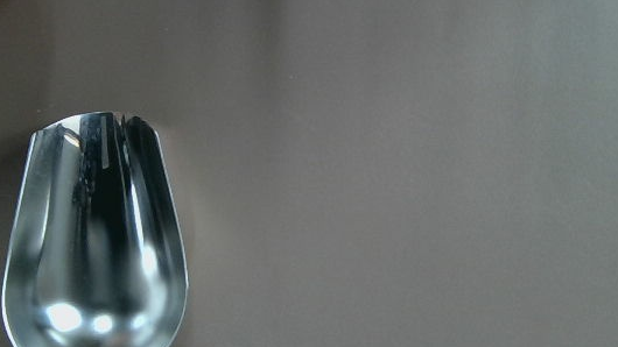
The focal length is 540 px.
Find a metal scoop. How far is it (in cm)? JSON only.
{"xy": [96, 280], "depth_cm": 30.0}
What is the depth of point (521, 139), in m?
0.337
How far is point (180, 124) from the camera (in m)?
0.324
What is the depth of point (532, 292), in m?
0.341
